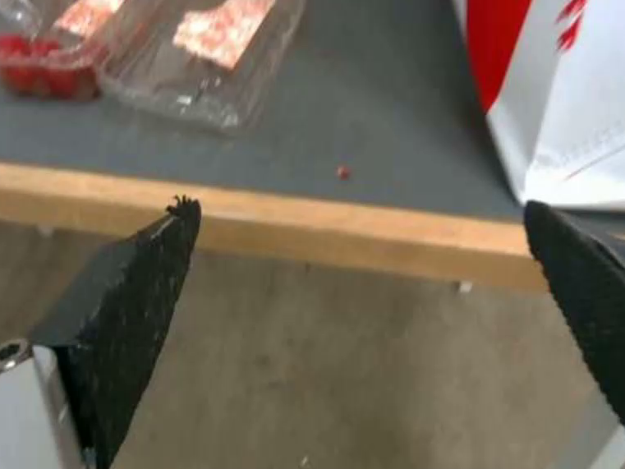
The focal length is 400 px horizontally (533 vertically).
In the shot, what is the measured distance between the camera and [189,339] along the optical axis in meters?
1.059

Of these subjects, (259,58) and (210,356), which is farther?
(210,356)

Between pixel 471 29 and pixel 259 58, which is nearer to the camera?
pixel 471 29

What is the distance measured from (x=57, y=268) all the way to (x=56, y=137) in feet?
3.673

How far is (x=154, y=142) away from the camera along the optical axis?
25.9 centimetres

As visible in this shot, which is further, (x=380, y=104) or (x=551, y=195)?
(x=380, y=104)

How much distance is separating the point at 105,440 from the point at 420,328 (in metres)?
1.060

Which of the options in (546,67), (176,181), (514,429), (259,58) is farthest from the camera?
(514,429)

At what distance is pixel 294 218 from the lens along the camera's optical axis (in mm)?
221

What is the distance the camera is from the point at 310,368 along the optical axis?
1.021 metres

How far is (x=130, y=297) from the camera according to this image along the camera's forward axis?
0.091 metres

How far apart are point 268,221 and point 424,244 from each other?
8.4 centimetres

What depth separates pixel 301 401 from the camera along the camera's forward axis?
3.211ft

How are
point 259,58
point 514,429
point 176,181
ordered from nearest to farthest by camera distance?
point 176,181, point 259,58, point 514,429

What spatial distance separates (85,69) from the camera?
279 millimetres

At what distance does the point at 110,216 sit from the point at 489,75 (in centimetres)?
23.1

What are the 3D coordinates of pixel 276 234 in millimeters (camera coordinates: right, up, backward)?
(-20, 1, -223)

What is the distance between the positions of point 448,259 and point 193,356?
931 millimetres

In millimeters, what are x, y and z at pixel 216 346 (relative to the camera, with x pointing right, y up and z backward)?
(-246, -212, -1050)

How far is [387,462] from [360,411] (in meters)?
0.103

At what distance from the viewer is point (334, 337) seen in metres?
1.063

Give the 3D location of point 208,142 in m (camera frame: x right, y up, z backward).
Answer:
(-0.066, 0.045, -0.257)

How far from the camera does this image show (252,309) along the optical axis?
1.106 m
